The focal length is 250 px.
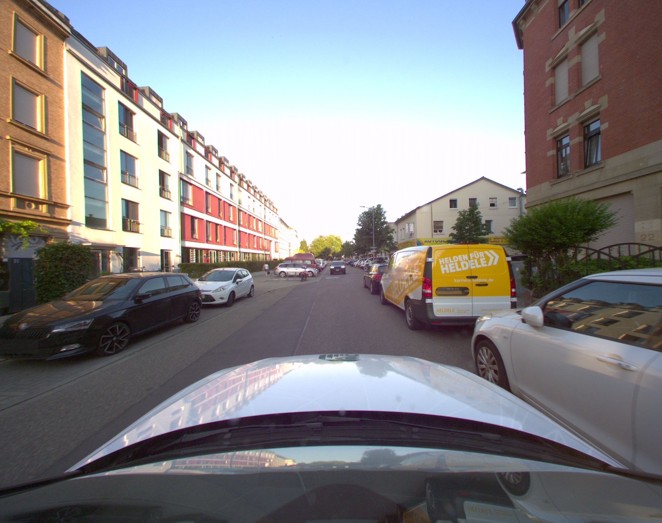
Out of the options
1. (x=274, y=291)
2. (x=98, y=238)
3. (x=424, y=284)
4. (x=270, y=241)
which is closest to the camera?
(x=424, y=284)

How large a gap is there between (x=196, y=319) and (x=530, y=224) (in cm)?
939

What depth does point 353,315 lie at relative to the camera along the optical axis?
277 inches

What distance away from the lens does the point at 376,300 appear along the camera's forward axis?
9.79 m

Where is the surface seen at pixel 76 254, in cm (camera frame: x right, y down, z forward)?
(-864, -18, 825)

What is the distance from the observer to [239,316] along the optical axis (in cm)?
769

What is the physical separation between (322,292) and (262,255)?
42920 mm

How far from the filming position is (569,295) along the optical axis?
2128 mm

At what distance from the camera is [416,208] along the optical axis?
32.3m

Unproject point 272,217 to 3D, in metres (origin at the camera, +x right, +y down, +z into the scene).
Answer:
(-15.75, -10.43, 61.40)

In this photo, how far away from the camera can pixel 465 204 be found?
32576 mm

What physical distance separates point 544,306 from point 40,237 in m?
21.1

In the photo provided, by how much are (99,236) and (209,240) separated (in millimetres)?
14831

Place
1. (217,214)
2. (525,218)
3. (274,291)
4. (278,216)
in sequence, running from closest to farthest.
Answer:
1. (525,218)
2. (274,291)
3. (217,214)
4. (278,216)

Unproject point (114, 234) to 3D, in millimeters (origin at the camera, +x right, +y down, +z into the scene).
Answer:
(-15547, -1757, 17378)

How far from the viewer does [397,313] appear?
23.4 feet

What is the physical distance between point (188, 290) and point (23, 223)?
12907mm

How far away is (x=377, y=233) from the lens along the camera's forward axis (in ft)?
114

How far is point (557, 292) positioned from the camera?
2.15 meters

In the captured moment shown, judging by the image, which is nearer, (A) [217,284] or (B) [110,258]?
(A) [217,284]

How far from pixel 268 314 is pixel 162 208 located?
2088 cm

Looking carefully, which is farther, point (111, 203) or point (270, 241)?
point (270, 241)

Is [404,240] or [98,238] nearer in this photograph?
[98,238]
